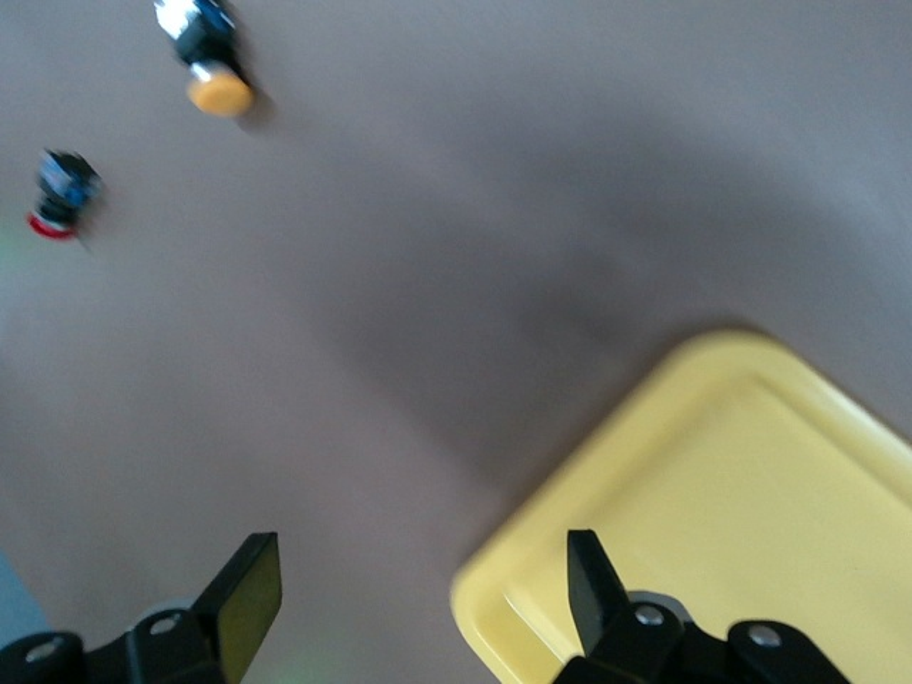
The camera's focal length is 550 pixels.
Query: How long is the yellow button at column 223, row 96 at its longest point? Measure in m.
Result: 0.042 m.
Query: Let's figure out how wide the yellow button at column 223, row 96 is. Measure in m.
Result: 0.030 m.
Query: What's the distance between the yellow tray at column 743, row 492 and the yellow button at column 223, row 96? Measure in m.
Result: 0.406 m.
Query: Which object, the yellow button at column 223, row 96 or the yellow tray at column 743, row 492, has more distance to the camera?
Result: The yellow button.
